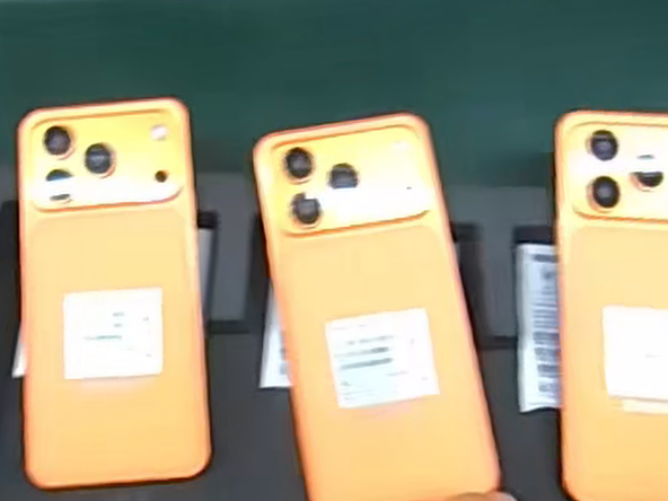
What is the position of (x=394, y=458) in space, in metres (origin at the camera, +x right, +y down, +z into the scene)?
(0.023, 0.084, 0.384)

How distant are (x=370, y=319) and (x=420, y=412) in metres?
0.04

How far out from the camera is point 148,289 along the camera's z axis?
1.262ft

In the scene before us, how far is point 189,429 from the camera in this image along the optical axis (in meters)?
0.38

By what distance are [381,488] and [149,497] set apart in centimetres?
9.9

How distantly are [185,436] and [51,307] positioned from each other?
0.08 m

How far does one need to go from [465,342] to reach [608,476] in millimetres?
76

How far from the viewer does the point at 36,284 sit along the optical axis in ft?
1.26

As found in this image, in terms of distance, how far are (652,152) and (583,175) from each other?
1.22 inches

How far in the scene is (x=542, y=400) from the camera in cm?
40.3

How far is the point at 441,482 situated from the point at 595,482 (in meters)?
0.06

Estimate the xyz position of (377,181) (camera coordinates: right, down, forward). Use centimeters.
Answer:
(1.8, -3.1, 39.5)

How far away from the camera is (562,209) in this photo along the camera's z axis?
402 millimetres

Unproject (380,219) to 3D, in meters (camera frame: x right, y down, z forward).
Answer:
(0.020, -0.014, 0.397)

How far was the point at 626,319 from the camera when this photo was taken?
39.7 centimetres

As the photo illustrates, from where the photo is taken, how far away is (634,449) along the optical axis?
1.278 feet

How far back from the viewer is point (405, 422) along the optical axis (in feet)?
1.27

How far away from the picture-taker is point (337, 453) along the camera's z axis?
382 millimetres
